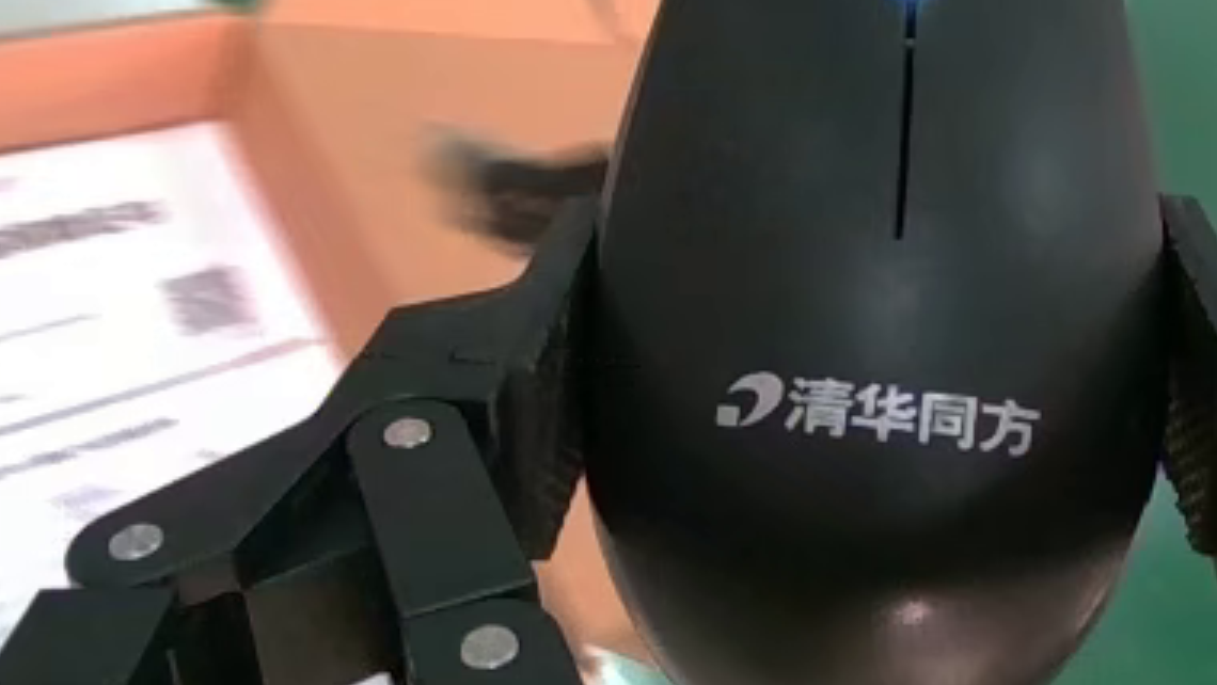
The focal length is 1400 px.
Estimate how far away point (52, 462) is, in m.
0.360
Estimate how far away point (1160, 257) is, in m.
0.143
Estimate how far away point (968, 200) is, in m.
0.127
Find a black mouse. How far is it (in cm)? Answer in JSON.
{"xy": [875, 289], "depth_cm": 12.4}
